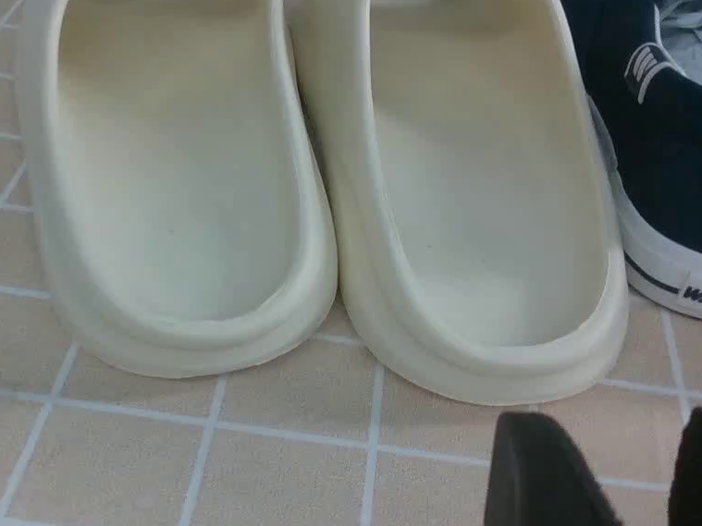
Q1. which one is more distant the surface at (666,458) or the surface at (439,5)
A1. the surface at (439,5)

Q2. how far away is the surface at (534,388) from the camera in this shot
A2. 26.8 centimetres

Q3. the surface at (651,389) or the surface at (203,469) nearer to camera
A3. the surface at (203,469)

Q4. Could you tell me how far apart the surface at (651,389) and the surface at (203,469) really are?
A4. 14.5 centimetres

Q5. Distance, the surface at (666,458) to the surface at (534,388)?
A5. 4.2 centimetres

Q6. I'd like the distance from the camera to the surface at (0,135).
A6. 32.9 centimetres

